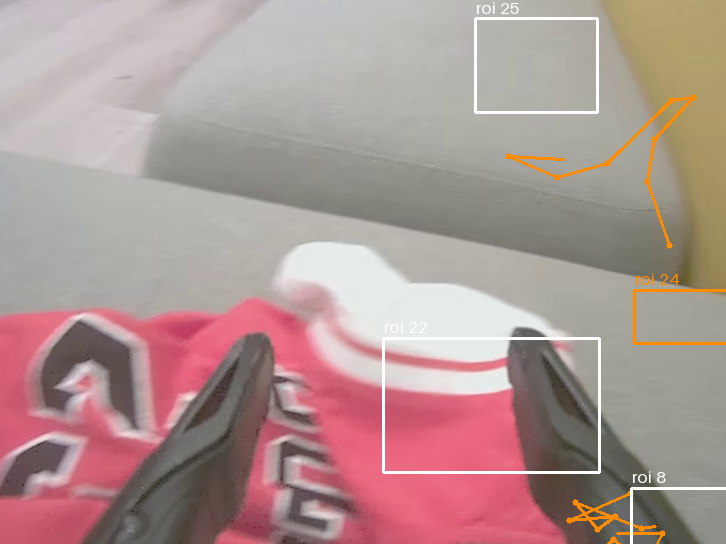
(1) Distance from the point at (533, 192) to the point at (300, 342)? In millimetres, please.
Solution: A straight line from the point at (300, 342) to the point at (533, 192) would be 375 mm long.
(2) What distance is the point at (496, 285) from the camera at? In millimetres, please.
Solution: The point at (496, 285) appears at a camera distance of 363 mm.
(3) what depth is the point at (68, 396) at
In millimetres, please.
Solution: From where the picture was taken, the point at (68, 396) is about 212 mm away.
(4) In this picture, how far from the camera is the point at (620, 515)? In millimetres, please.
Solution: The distance from the camera to the point at (620, 515) is 67 mm.
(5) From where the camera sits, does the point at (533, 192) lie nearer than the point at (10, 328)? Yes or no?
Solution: No.
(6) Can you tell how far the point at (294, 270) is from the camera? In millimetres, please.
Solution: The depth of the point at (294, 270) is 259 mm.
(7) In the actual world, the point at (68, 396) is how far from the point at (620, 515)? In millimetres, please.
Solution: The 3D distance between the point at (68, 396) and the point at (620, 515) comes to 200 mm.
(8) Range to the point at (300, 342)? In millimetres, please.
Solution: The z-distance from the camera to the point at (300, 342) is 247 mm.
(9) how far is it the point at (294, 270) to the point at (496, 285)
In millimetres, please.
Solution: The 3D distance between the point at (294, 270) and the point at (496, 285) comes to 154 mm.
